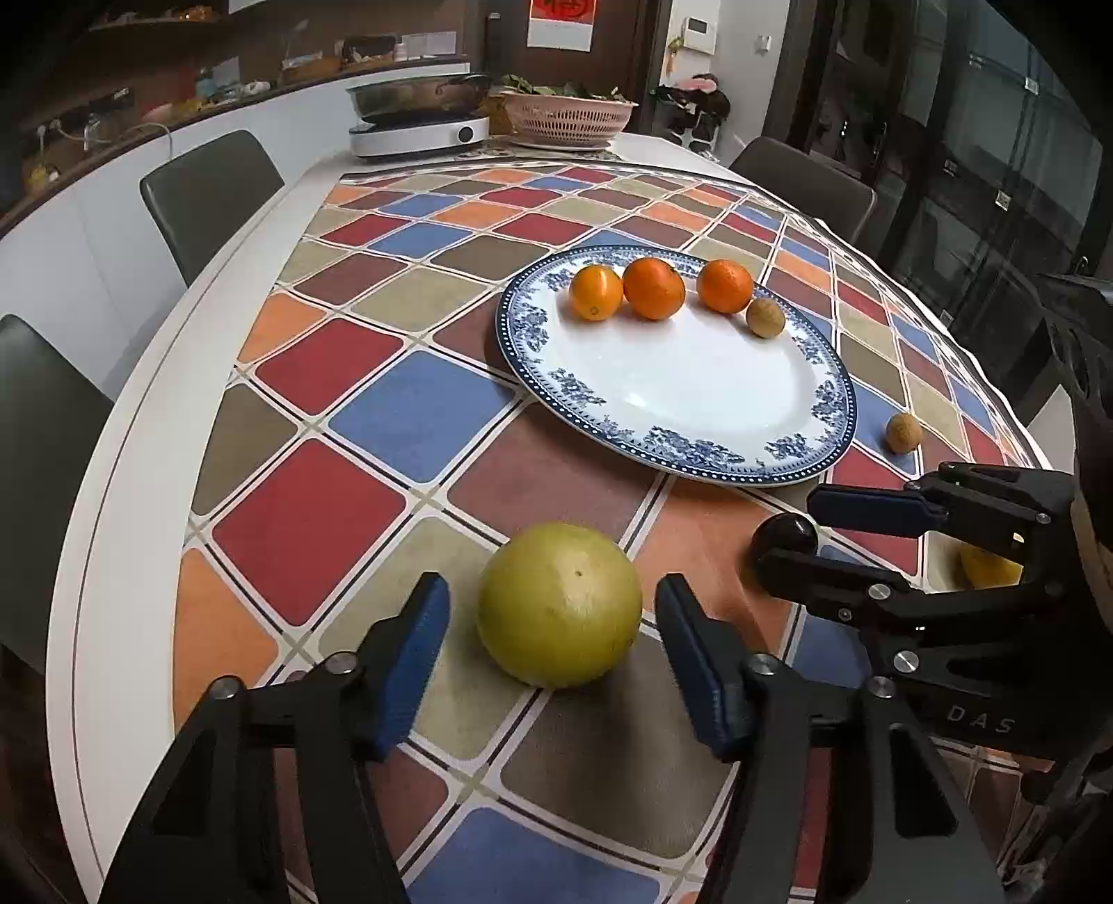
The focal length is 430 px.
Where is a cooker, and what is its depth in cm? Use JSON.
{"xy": [418, 126], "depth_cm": 46.7}
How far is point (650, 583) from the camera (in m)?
0.149
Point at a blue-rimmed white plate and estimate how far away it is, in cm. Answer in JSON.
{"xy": [696, 411], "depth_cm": 19.9}
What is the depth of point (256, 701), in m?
0.062
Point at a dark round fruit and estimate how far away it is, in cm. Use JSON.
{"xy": [787, 534], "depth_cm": 14.1}
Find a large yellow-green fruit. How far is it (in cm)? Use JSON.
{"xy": [561, 603], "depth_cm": 10.0}
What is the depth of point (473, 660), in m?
0.128
